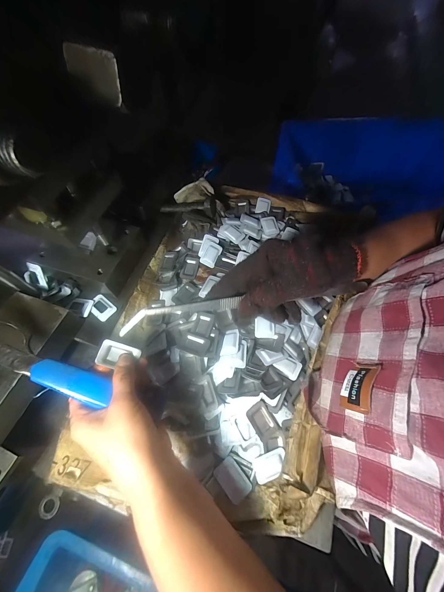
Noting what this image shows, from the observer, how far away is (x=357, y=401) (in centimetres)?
20.4

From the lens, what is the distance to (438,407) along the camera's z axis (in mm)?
161

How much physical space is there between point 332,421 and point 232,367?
0.118m

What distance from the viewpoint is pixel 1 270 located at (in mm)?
287

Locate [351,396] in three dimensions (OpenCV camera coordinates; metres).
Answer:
(0.114, 0.089, 0.210)

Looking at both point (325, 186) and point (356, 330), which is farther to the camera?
point (325, 186)

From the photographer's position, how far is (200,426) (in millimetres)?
282

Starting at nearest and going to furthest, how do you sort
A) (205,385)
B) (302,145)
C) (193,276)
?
(205,385), (193,276), (302,145)

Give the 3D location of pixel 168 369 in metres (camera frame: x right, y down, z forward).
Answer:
(-0.068, 0.094, 0.305)

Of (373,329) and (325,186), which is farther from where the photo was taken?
(325,186)

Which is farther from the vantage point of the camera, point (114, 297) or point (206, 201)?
point (206, 201)

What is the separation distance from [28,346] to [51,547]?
0.270 m

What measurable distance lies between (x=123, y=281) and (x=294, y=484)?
0.319m

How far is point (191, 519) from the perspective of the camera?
18.6 centimetres

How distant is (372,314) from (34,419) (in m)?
0.400

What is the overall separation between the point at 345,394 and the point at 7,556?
4.504 ft

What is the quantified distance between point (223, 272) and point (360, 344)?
0.716 ft

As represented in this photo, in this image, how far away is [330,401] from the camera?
24.5cm

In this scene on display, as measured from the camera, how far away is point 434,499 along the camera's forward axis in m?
0.152

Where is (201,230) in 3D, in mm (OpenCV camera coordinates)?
(-35, -111, 407)

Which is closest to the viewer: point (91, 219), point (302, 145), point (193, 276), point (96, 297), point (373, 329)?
point (373, 329)

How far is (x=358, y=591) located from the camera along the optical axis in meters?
0.406

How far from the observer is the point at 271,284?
0.815 ft
